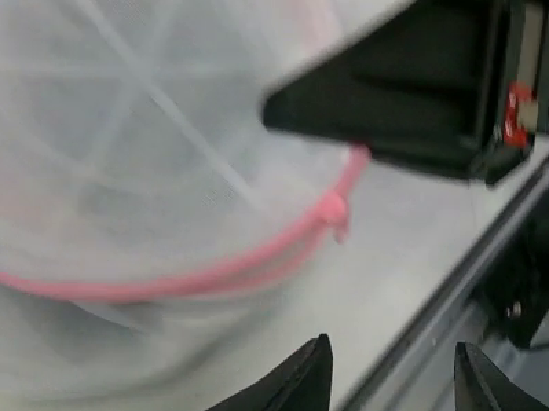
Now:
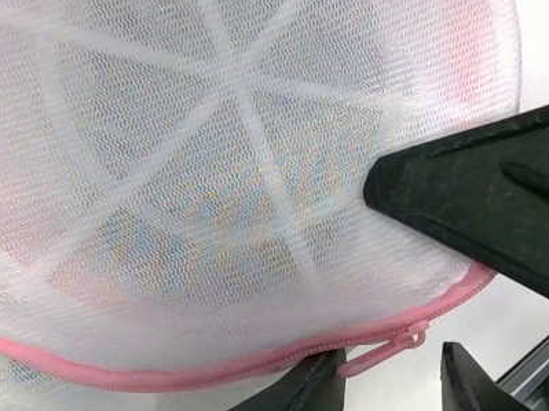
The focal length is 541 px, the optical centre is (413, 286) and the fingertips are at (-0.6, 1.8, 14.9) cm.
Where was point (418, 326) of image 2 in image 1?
[338, 205]
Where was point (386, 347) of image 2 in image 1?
[323, 227]
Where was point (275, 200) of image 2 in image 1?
[202, 149]
